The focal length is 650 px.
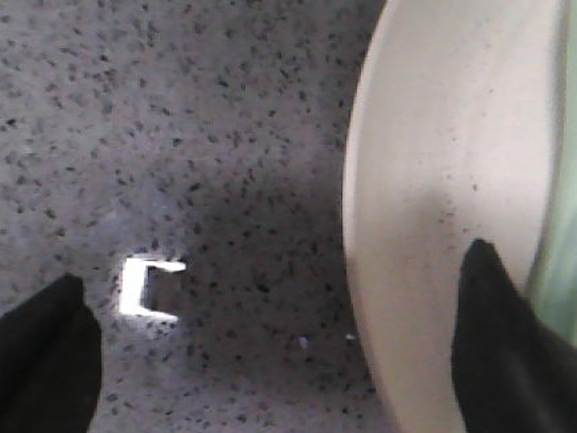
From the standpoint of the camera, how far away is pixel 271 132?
0.575 ft

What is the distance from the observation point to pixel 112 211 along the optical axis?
17.8 cm

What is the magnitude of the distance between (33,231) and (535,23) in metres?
0.143

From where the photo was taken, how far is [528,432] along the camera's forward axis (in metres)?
0.087

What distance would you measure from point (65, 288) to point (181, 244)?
2.96 inches

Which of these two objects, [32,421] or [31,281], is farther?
[31,281]

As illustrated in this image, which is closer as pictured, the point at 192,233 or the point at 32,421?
the point at 32,421

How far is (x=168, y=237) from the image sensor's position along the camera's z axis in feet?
0.584

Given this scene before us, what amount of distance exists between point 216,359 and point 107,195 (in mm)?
53

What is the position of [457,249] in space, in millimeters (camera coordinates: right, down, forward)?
(44, 9, 171)

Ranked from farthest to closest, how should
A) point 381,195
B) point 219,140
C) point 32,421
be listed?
point 219,140, point 381,195, point 32,421

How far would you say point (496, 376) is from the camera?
9.8 centimetres

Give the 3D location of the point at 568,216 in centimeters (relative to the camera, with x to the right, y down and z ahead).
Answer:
(7.0, 0.0, 16.4)

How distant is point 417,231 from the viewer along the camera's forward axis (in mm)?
167

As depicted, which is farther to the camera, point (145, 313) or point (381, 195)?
point (145, 313)

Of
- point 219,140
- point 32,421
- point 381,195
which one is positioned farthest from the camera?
point 219,140

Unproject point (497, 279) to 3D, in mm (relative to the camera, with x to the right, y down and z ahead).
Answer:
(34, 10, 108)

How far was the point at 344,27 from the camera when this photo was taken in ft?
0.569

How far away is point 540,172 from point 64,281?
12.2 centimetres

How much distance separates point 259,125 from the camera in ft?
0.575

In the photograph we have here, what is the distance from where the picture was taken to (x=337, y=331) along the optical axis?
6.96 inches

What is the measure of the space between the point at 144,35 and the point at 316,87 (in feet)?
0.161
